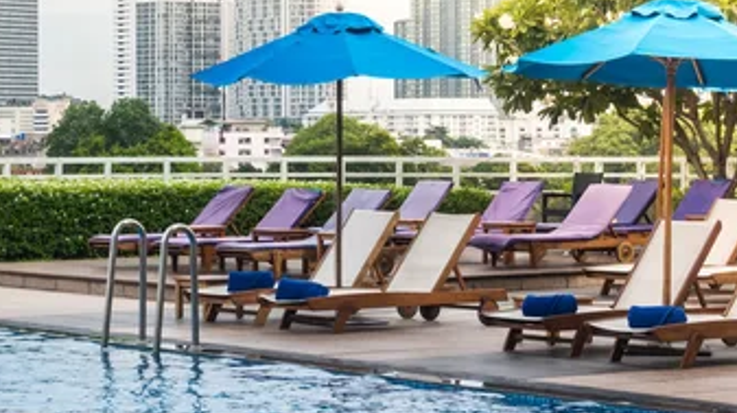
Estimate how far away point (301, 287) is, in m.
13.453
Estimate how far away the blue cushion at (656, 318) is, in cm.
1142.2
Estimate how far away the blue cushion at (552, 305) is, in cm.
1194.5
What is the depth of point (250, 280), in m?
14.172
